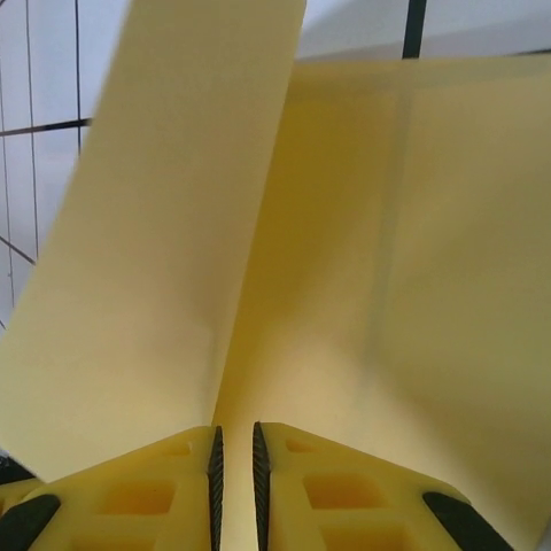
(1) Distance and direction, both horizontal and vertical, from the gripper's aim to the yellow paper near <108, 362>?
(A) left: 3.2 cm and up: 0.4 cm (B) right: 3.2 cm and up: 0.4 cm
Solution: (A)
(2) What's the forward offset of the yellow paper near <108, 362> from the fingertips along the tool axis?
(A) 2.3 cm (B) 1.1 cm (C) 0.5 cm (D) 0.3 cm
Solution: (A)
